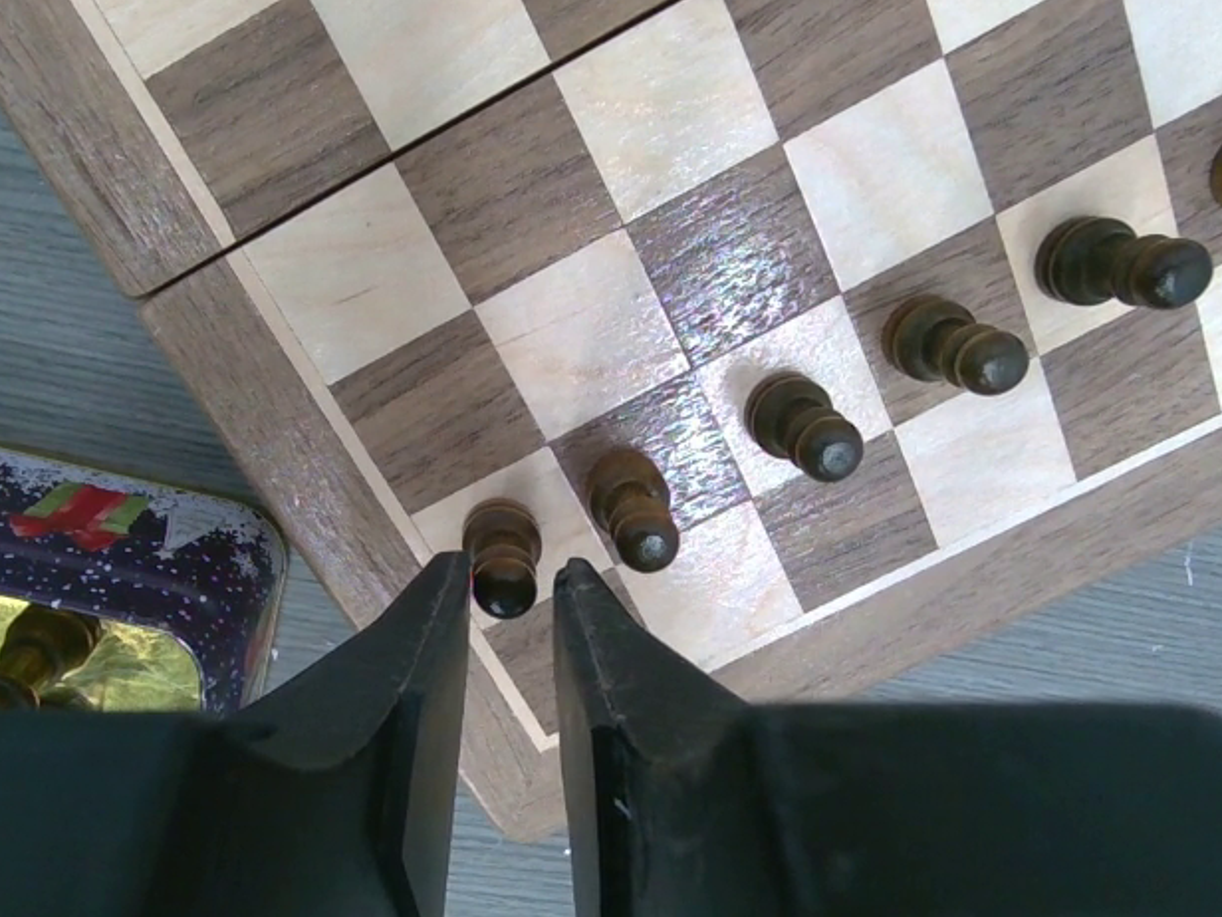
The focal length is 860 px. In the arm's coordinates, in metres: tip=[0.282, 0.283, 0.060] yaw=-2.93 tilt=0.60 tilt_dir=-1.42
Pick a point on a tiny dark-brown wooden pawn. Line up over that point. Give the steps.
Tiny dark-brown wooden pawn: pixel (629, 501)
Spot straight below the gripper: (505, 574)
Gap right in the image ≈ 0.022 m
Gap up in the image ≈ 0.013 m
Image right, in the arm's axes = (cos(yaw), sin(yaw)) = (cos(-2.93), sin(-2.93)) = (-0.978, -0.210)
Image up, in the arm's axes = (-sin(yaw), cos(yaw)) = (0.210, -0.978)
Move = gap right × image right + gap up × image up = 0.022 × (-0.978, -0.210) + 0.013 × (0.210, -0.978) = (-0.019, -0.017) m
Target = tip + move = (0.282, 0.283) + (-0.019, -0.017) = (0.263, 0.266) m
Distance to move = √((-0.019)² + (-0.017)²) = 0.025 m
Lined up before moving (within 0.02 m)? 0.025 ≥ 0.02, so no
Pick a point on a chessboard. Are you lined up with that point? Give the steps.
Chessboard: pixel (810, 153)
Spot straight below the gripper: (505, 574)
Gap right in the image ≈ 0.054 m
Gap up in the image ≈ 0.071 m
Image right, in the arm's axes = (cos(yaw), sin(yaw)) = (cos(-2.93), sin(-2.93)) = (-0.978, -0.210)
Image up, in the arm's axes = (-sin(yaw), cos(yaw)) = (0.210, -0.978)
Move = gap right × image right + gap up × image up = 0.054 × (-0.978, -0.210) + 0.071 × (0.210, -0.978) = (-0.038, -0.081) m
Target = tip + move = (0.282, 0.283) + (-0.038, -0.081) = (0.244, 0.202) m
Distance to move = √((-0.038)² + (-0.081)²) = 0.089 m
Lined up (within 0.02 m)? 0.089 ≥ 0.02, so no
